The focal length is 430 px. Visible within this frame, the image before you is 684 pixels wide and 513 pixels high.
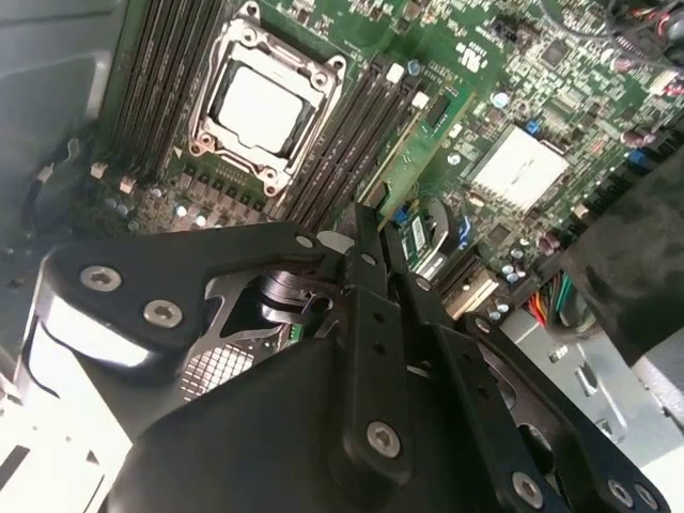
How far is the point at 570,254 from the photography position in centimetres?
26.9

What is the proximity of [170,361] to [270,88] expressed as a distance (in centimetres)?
21.4

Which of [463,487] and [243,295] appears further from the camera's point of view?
[243,295]

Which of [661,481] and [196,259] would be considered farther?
[661,481]

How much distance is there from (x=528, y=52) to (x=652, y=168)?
10.2cm

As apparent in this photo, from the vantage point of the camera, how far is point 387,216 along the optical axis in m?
0.160

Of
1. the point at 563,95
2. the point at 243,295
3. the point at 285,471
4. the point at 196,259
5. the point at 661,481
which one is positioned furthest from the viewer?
the point at 563,95

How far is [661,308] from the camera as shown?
201 mm

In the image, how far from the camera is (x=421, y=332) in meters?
0.108

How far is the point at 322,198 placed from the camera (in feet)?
0.958

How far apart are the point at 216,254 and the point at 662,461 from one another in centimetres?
22.7

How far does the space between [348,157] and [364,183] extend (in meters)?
0.020

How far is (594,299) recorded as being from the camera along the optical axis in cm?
23.8

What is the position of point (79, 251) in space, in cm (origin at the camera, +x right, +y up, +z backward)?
(-4.8, 0.0, -7.7)

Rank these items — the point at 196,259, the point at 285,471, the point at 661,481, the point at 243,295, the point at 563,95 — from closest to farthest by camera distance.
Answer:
the point at 285,471
the point at 196,259
the point at 243,295
the point at 661,481
the point at 563,95

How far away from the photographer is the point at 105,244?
82 millimetres

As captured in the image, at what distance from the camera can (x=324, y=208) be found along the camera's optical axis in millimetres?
294

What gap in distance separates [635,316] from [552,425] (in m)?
0.150

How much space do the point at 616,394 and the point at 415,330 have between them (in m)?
0.183

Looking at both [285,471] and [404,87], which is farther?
[404,87]

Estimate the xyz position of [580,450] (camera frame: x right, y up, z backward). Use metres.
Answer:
(0.051, -0.042, -0.089)

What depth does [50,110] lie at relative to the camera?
0.227 meters

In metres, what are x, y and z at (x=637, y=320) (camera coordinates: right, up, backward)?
(0.148, -0.033, -0.209)
